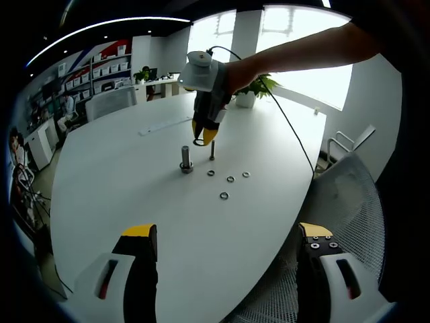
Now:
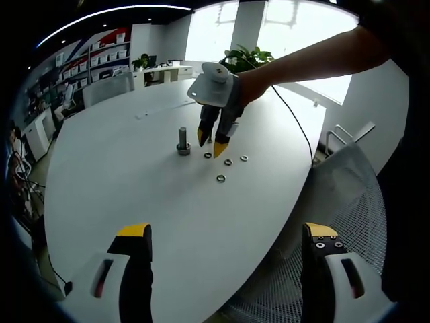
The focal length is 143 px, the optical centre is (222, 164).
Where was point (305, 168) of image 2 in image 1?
[306, 180]
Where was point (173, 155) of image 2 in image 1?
[176, 172]
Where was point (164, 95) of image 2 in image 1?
[166, 110]
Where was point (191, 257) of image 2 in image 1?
[196, 271]
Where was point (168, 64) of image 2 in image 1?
[169, 76]
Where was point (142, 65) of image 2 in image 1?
[144, 78]
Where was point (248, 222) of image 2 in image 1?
[251, 237]
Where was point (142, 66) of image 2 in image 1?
[143, 79]
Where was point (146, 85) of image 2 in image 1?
[148, 98]
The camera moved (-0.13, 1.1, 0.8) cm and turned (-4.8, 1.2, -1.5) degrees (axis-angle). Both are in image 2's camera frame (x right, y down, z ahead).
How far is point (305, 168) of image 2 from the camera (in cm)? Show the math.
Match in image 1: (306, 180)
Lens distortion: too large to triangulate
Estimated depth ≈ 35.8 cm
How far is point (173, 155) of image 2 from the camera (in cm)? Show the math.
Match in image 1: (176, 172)
Lens distortion: small
With the camera's turn undone = (176, 172) rotated by (4.8, -1.2, 1.5) degrees = (173, 159)
Disparity in y = 159 − 155 = 4 px, too small to triangulate
Estimated depth ≈ 32.7 cm
